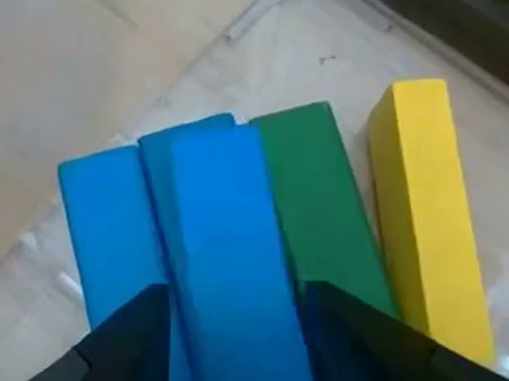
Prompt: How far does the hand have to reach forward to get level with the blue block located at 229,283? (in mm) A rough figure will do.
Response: 18 mm

